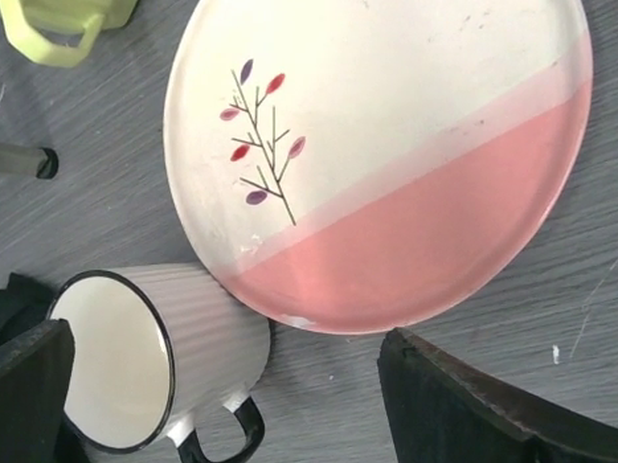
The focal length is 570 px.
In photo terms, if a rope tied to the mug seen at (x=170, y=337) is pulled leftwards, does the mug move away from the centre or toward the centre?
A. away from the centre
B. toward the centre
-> A
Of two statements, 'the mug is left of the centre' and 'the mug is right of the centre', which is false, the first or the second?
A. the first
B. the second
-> B
